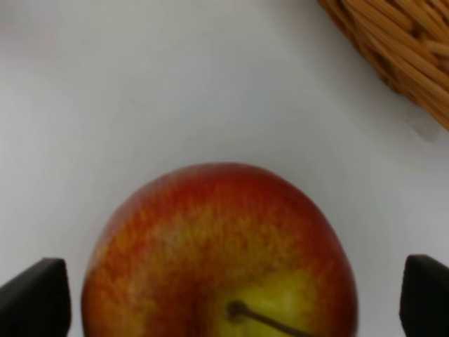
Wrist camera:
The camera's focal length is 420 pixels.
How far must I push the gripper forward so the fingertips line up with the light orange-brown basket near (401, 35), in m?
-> 0.020 m
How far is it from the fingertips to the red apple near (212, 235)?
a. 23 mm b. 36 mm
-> a
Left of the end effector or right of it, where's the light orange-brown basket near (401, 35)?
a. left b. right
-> b
